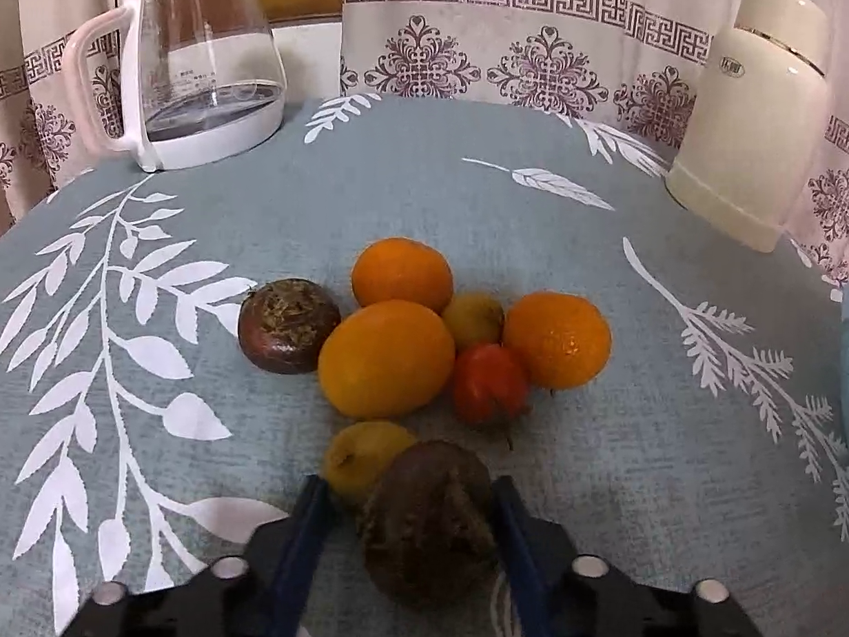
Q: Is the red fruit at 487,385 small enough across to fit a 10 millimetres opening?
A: nope
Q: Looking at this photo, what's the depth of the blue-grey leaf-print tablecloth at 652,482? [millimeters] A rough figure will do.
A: 131 millimetres
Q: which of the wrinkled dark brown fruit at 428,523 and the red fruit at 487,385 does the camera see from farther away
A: the red fruit
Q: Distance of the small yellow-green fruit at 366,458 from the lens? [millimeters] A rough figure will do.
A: 114 millimetres
